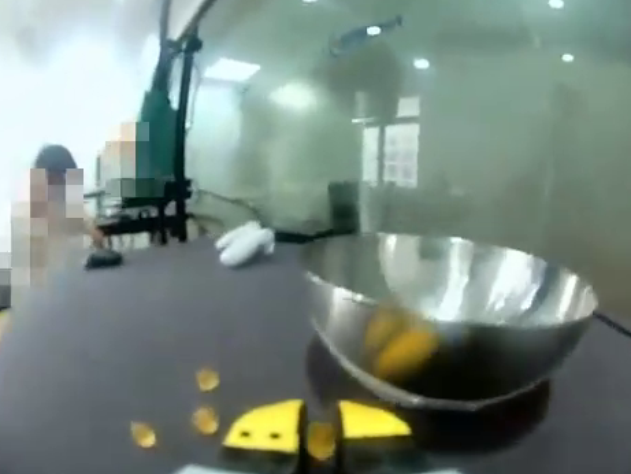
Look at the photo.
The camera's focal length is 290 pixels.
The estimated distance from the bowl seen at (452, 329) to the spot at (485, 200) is 0.450 m.
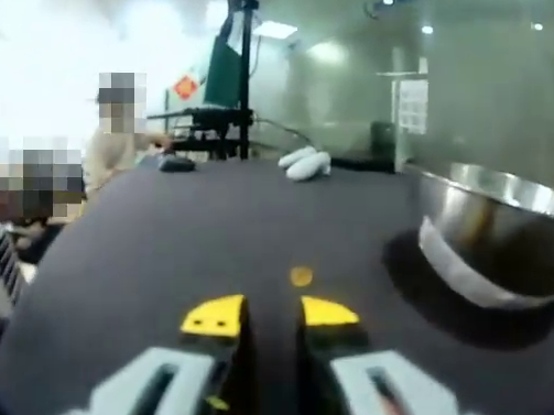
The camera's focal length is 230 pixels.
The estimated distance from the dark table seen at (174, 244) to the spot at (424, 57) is 0.664 m.
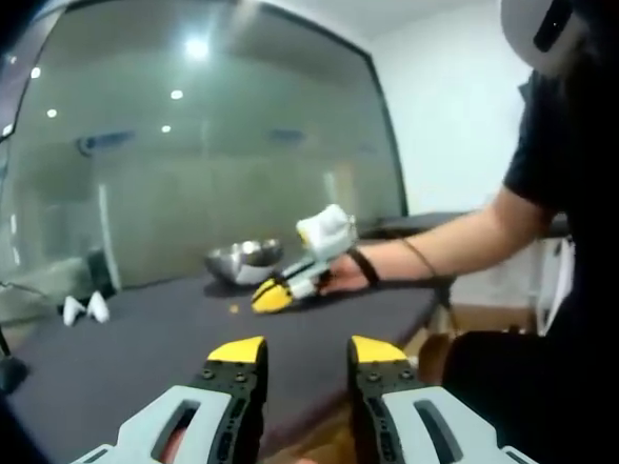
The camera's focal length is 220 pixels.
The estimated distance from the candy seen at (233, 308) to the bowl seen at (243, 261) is 0.101 m.
